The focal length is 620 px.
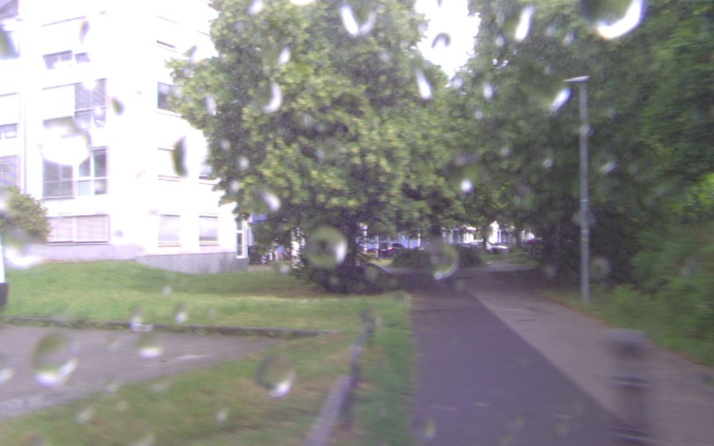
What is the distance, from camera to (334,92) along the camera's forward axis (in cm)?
1494

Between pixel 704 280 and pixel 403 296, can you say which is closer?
pixel 704 280

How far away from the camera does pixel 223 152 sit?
643 inches

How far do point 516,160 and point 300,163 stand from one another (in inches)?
211

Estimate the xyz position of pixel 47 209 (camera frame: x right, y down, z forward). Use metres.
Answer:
(-13.73, -0.57, 27.87)

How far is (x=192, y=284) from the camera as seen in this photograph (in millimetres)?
21824

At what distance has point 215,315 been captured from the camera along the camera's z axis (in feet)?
37.7

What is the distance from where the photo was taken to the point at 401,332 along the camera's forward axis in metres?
9.19

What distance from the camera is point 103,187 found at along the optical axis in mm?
31610

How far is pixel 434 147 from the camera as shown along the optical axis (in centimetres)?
1596

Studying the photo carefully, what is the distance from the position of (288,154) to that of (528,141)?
19.1 feet

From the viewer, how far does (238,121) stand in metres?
16.7

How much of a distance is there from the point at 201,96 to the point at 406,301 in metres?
6.97

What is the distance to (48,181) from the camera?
31.2 metres

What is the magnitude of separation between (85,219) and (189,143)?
19.7 ft

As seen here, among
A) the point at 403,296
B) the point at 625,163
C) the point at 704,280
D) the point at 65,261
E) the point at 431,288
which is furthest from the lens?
the point at 65,261

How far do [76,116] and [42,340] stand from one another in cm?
2354

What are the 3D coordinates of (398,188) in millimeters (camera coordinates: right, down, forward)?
(921, -747, 13766)

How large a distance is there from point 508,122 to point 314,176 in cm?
569

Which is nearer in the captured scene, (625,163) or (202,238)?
(625,163)

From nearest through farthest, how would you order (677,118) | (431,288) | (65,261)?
(677,118), (431,288), (65,261)

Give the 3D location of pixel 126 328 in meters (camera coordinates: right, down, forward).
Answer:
(-3.98, 1.76, 10.83)

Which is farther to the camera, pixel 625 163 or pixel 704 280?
pixel 625 163
